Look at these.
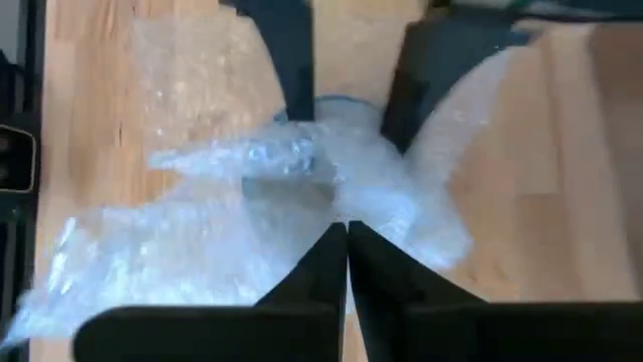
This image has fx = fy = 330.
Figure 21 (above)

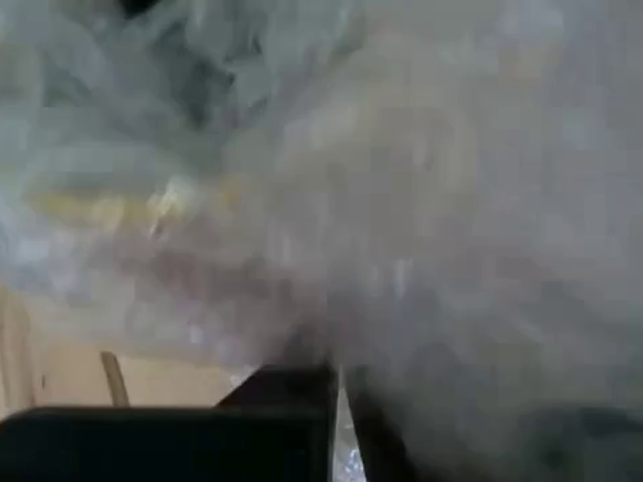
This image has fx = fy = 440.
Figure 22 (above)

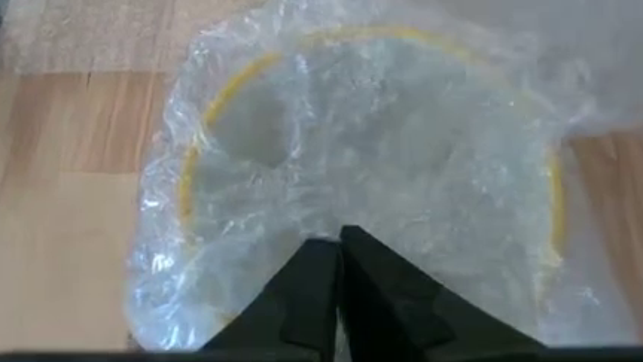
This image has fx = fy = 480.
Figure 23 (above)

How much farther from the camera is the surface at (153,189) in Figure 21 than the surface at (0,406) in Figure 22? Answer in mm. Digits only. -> 96
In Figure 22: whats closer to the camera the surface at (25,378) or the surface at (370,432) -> surface at (370,432)
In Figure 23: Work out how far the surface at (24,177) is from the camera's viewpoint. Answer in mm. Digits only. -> 216
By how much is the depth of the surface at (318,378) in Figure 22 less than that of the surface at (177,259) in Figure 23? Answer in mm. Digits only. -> 40
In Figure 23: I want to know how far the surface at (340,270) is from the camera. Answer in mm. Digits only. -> 86
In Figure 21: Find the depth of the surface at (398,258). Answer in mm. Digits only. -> 77
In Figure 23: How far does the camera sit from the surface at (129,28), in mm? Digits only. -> 246
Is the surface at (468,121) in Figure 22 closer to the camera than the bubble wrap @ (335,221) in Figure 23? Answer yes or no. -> No.
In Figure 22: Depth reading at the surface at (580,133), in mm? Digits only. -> 135
